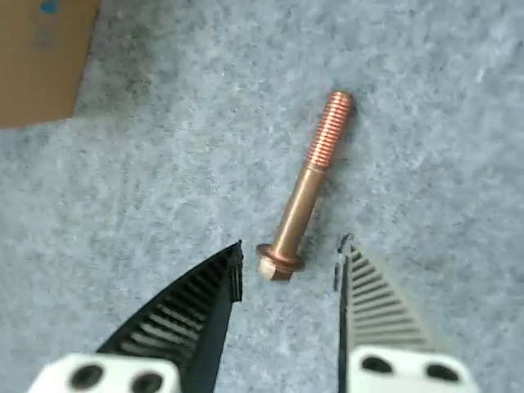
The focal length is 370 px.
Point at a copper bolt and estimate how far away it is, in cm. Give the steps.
Position in the image: (304, 187)
Opposite edges: (272, 280), (326, 104)
Size in the image = sqrt((326 - 272)^2 + (280 - 104)^2) = 184 px
Real size ≈ 7.3 cm
Depth = focal length * real size / size in the image = 370 * 7.3 / 184 = 14.7 cm
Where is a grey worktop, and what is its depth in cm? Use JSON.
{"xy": [458, 122], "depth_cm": 12.9}
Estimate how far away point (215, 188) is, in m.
0.16
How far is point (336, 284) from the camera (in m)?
0.15
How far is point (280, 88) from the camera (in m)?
0.14
